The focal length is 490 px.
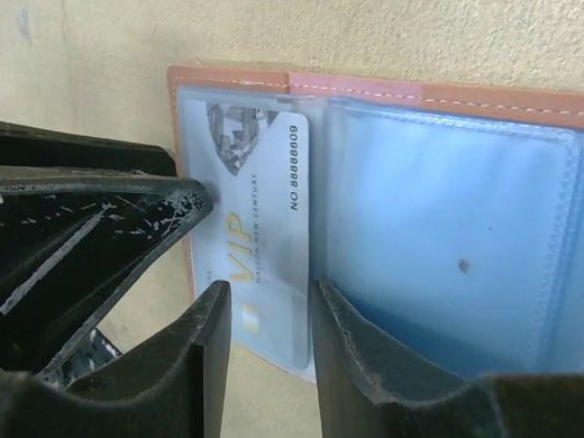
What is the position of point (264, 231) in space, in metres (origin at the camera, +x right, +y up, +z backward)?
(-0.009, -0.004, -0.156)

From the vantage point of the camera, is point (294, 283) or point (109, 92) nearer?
point (294, 283)

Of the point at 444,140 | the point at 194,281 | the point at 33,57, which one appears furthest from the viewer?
the point at 33,57

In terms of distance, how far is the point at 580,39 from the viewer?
0.09 meters

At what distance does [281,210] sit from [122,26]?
0.351 ft

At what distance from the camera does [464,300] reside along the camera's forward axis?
113mm

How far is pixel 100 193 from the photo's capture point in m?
0.14

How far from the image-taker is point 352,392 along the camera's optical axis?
7.2 centimetres

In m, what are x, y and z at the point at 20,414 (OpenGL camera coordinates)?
(-0.019, -0.014, -0.033)

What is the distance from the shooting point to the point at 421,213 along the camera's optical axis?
0.12m

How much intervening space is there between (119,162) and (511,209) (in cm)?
13.2

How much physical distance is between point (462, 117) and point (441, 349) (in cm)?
5.6

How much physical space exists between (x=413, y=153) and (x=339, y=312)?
4.0 centimetres

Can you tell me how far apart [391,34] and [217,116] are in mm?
62

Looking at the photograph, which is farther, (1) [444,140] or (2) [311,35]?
(2) [311,35]

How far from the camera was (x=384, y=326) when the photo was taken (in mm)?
133

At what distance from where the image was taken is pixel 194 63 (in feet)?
0.56

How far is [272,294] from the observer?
163 millimetres

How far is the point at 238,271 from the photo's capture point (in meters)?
0.17

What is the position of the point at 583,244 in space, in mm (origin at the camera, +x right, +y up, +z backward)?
(55, -5, -93)

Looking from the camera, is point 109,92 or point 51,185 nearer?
point 51,185

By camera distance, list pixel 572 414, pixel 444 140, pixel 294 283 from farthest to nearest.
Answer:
1. pixel 294 283
2. pixel 444 140
3. pixel 572 414

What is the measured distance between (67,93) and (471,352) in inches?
8.73
